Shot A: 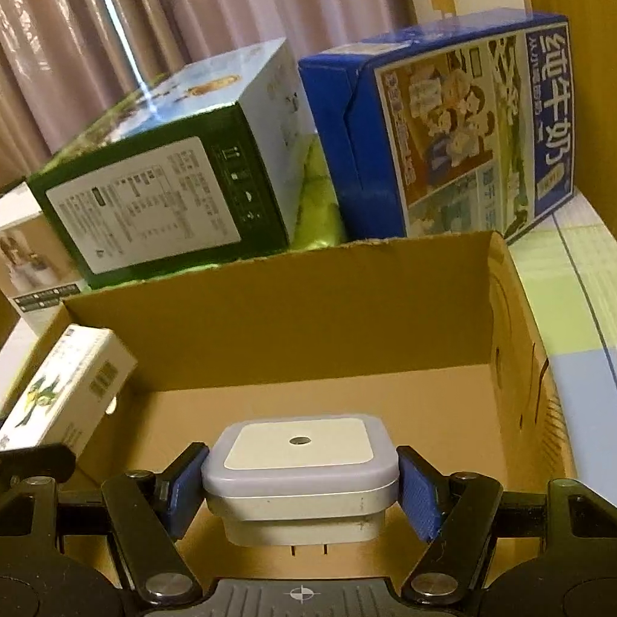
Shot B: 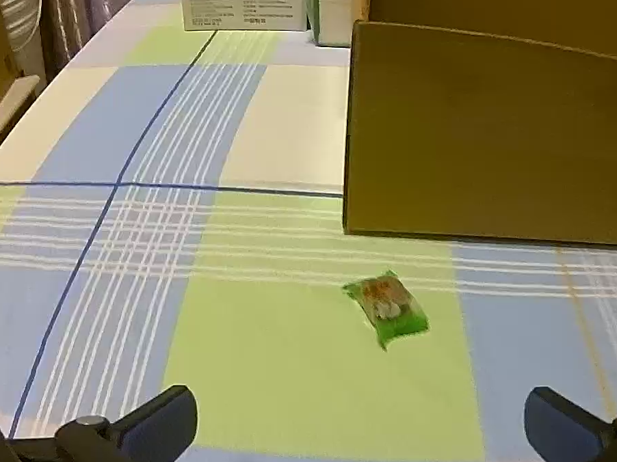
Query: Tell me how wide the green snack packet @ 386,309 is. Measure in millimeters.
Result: 26 mm.
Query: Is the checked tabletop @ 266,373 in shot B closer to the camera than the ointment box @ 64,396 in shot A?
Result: No.
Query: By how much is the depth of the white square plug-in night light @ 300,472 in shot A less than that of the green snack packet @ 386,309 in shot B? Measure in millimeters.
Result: 131 mm.
